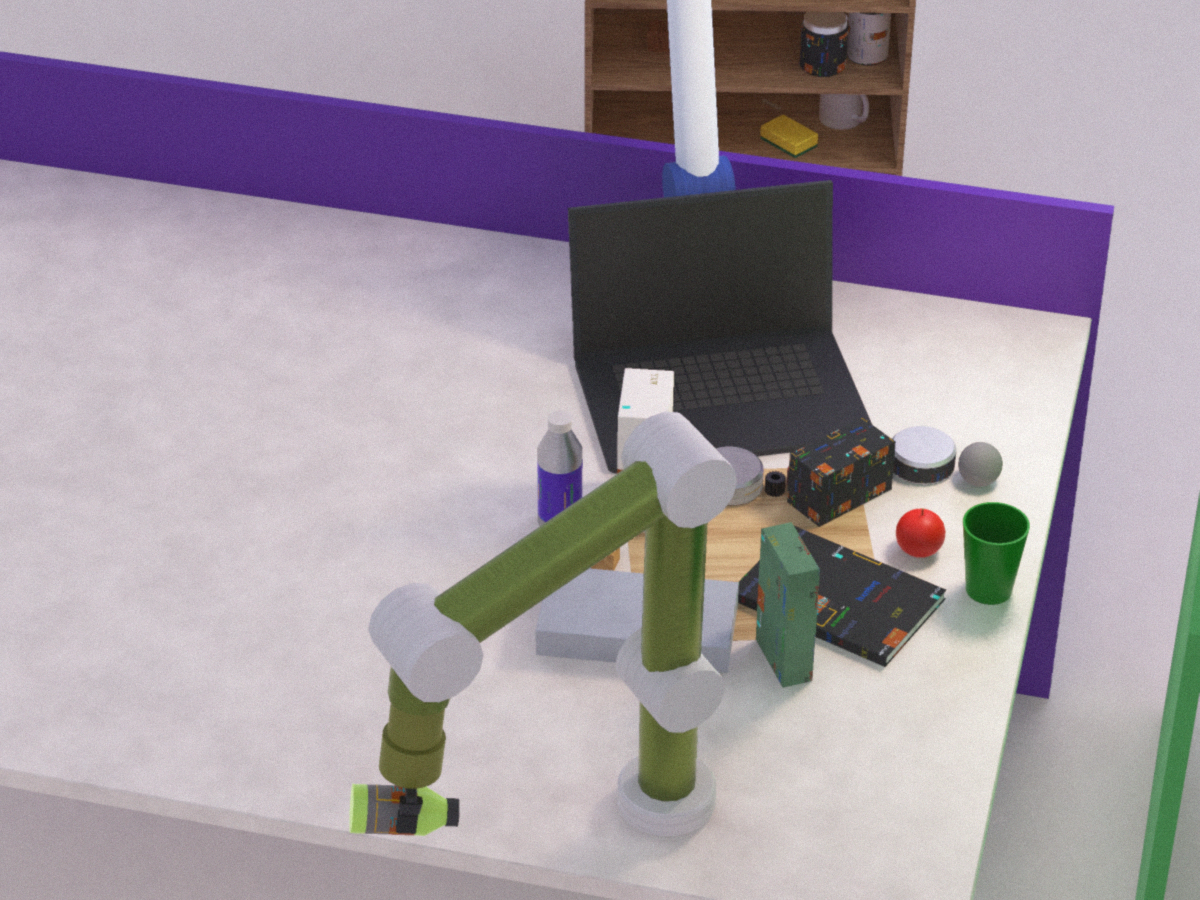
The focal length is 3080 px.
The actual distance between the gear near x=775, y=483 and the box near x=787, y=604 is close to 37 cm.
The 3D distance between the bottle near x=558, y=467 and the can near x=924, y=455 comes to 48 cm.
